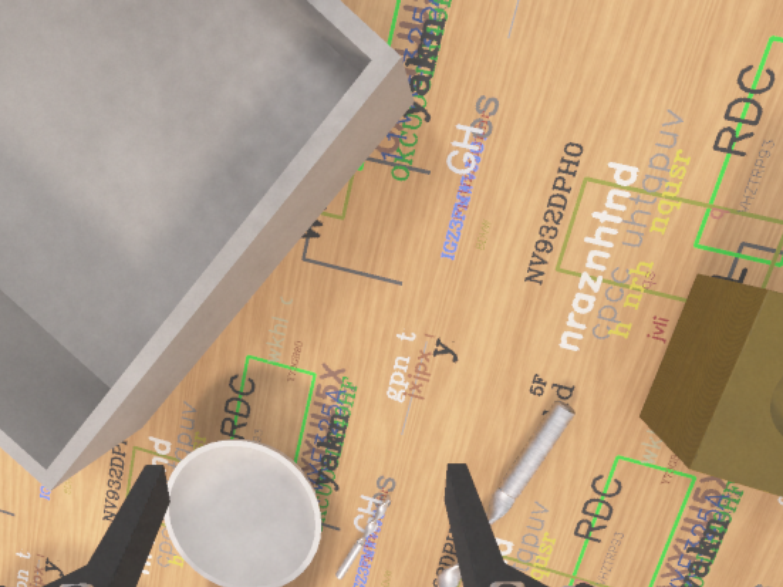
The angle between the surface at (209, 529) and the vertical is 39°.
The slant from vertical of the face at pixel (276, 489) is 90°.
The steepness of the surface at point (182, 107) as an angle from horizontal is 0°.
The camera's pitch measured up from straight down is 9°.
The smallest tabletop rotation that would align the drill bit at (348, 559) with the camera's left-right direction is 60°.
